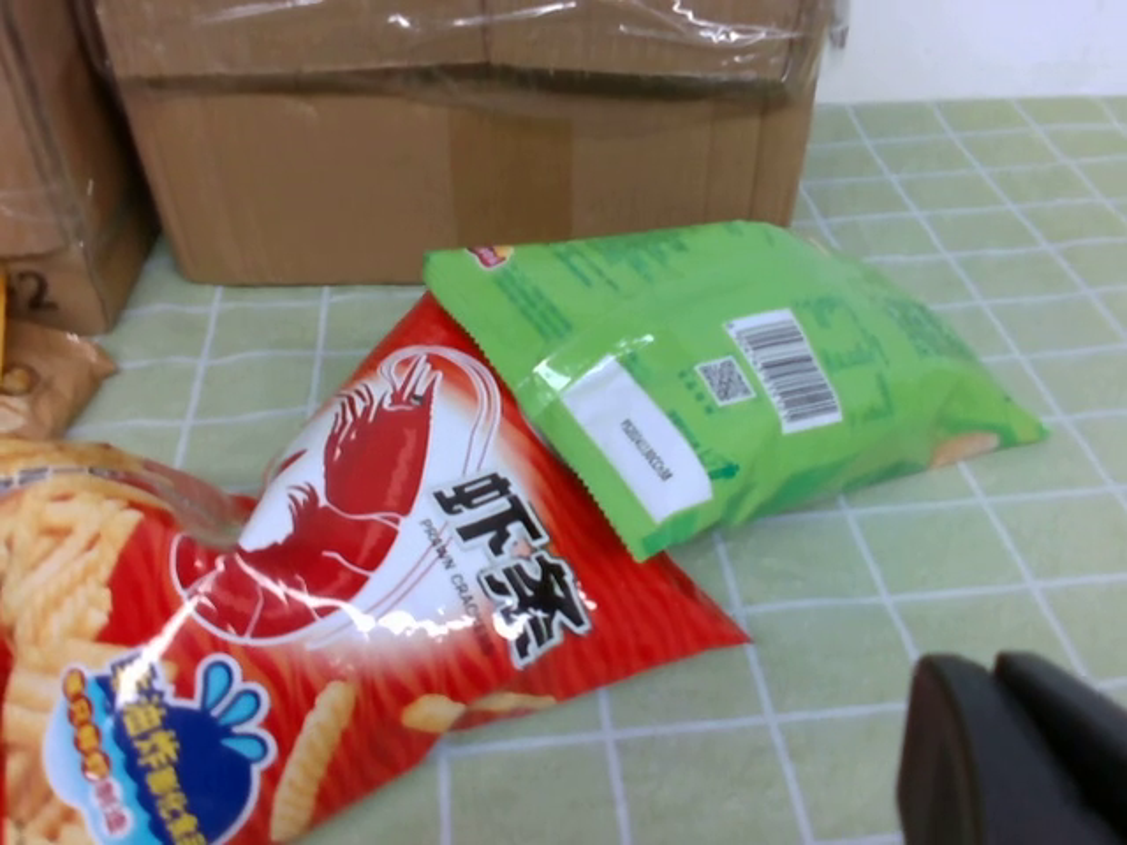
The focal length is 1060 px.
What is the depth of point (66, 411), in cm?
40.7
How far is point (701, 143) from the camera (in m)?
0.435
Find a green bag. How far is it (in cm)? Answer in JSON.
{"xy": [721, 372], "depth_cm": 30.3}
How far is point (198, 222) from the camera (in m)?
0.463
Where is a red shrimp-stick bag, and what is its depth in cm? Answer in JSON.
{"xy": [379, 597], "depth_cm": 26.6}
